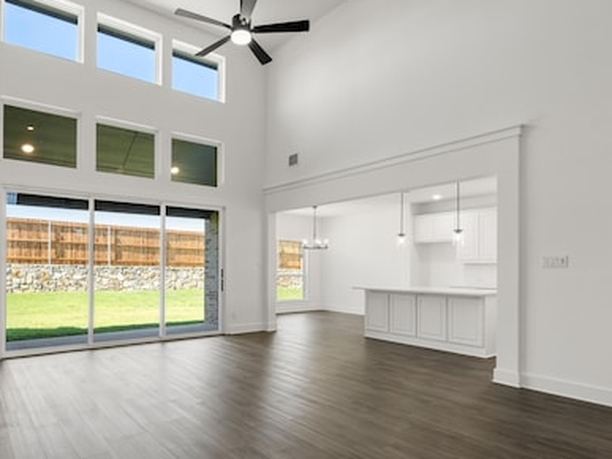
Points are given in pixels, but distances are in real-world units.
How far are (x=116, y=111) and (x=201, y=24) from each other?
7.69 ft

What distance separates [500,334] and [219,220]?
480 centimetres

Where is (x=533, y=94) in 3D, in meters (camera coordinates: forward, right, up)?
(4.75, 2.30, 1.37)

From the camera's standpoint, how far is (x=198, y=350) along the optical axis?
556 centimetres

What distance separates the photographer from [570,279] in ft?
14.2

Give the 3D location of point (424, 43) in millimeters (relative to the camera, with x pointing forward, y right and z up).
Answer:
(5857, 1484, 2406)

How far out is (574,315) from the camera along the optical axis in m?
4.28

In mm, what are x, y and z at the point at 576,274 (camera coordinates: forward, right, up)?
(4305, 2546, -465)

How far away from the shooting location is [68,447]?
95.0 inches

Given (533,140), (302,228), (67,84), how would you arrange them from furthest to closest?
(302,228) > (67,84) > (533,140)

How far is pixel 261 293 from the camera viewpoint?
25.9 ft

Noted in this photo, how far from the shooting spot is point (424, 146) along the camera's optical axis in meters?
5.58

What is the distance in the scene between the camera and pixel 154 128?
658cm

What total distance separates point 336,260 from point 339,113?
5.89 m

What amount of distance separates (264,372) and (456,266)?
689 centimetres

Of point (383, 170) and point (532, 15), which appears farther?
point (383, 170)

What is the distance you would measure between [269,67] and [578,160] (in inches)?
228

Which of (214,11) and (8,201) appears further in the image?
(214,11)

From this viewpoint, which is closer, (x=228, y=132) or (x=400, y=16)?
(x=400, y=16)

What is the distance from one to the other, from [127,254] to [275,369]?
3.14 m

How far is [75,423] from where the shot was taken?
2.80m

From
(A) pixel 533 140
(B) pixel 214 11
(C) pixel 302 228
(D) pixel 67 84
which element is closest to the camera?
(A) pixel 533 140

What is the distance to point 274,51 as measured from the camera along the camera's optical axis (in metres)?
8.27
